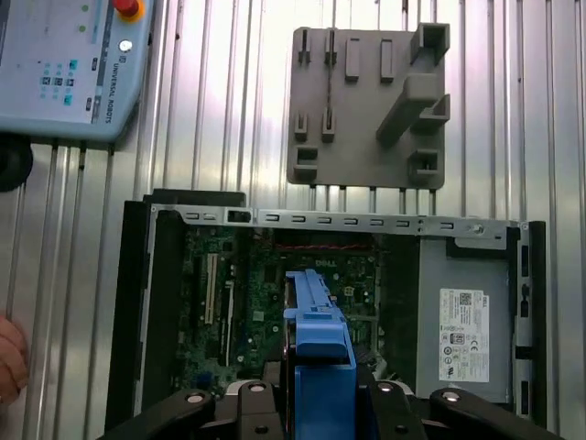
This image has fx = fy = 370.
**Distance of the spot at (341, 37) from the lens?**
~49.6 centimeters

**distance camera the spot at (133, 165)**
~49.5 centimeters

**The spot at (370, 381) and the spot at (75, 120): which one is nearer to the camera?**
the spot at (370, 381)

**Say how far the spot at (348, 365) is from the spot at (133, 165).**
~45.7 centimeters

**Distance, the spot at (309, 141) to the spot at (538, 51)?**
~34.5 centimeters

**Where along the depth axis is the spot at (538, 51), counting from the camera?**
~50.0 centimeters

